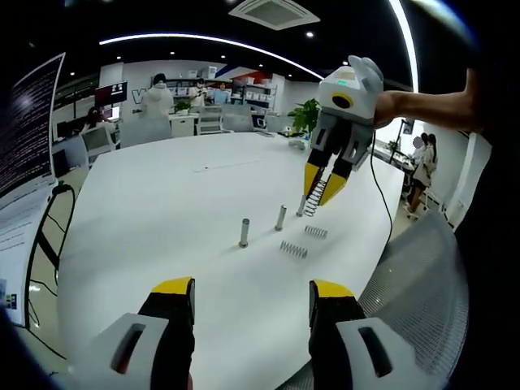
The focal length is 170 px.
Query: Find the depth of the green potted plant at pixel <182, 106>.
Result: About 297.5 cm.
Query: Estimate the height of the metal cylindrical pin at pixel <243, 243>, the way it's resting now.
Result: About 5.8 cm.
